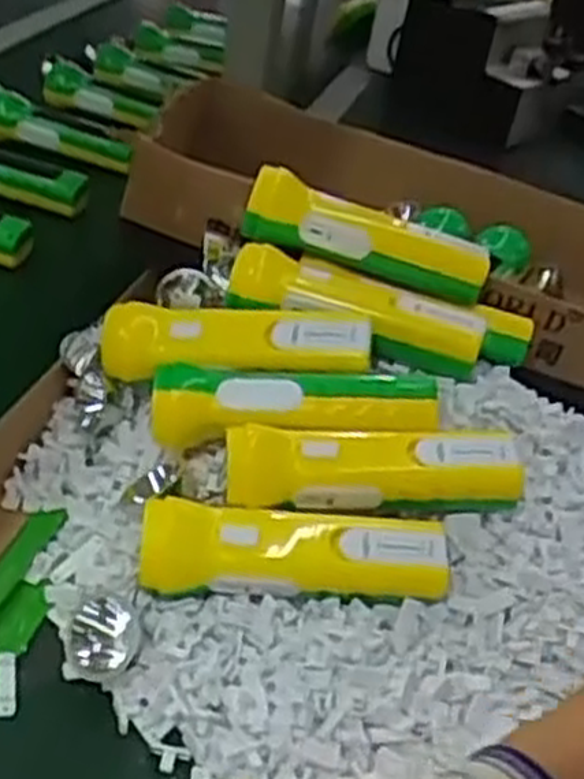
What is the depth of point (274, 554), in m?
0.528
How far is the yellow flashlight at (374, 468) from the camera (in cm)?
56.8
